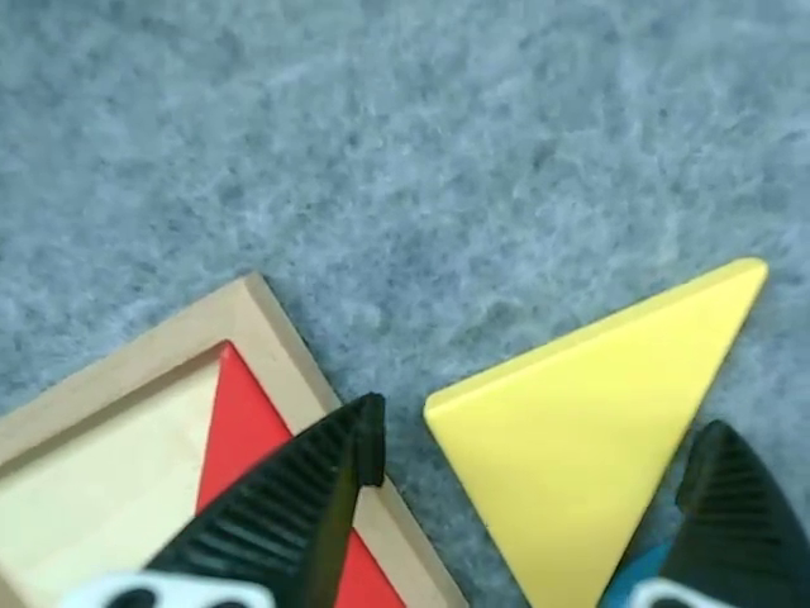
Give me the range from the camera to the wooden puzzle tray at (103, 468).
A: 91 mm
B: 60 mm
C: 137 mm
C: 137 mm
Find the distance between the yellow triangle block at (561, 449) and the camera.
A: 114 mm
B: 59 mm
A: 114 mm
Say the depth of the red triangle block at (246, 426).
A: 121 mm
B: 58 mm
A: 121 mm
